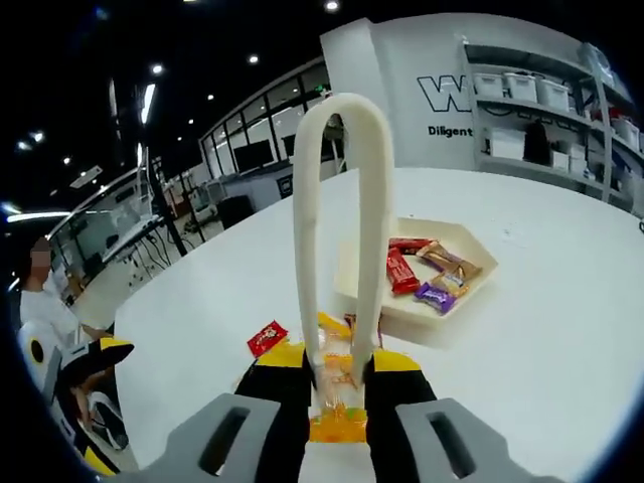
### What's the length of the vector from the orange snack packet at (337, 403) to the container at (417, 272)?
0.21 m.

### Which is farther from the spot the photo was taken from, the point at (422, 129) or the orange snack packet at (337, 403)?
The point at (422, 129).

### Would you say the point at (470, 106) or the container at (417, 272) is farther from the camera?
The point at (470, 106).

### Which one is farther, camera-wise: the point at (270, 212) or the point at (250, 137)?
The point at (250, 137).

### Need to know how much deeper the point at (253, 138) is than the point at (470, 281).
3.84 m.

